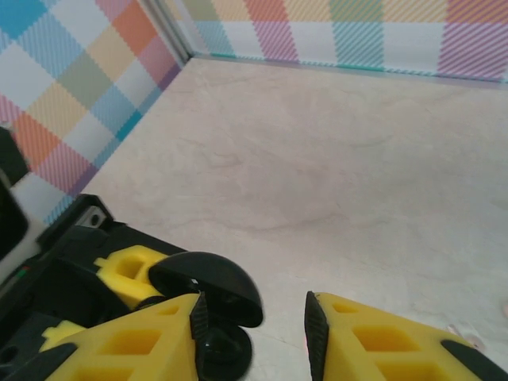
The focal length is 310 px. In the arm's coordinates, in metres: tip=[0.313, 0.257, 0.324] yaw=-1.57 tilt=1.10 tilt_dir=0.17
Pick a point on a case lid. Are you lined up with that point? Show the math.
Case lid: pixel (208, 284)
Spot straight below the gripper: (347, 380)
Offset right in the picture ≈ -0.021 m
Offset up in the picture ≈ 0.012 m
Picture right, in the arm's axes = (cos(yaw), sin(yaw)) = (cos(-1.57), sin(-1.57)) = (0.001, -1.000)
Picture up, in the arm's axes = (-sin(yaw), cos(yaw)) = (1.000, 0.001)
Move = offset right × picture right + offset up × picture up = -0.021 × (0.001, -1.000) + 0.012 × (1.000, 0.001) = (0.012, 0.021) m
Goal = tip + move = (0.313, 0.257) + (0.012, 0.021) = (0.325, 0.278) m
Distance to move = √(0.012² + 0.021²) = 0.024 m
Lined up (within 0.02 m)? 0.024 ≥ 0.02, so no
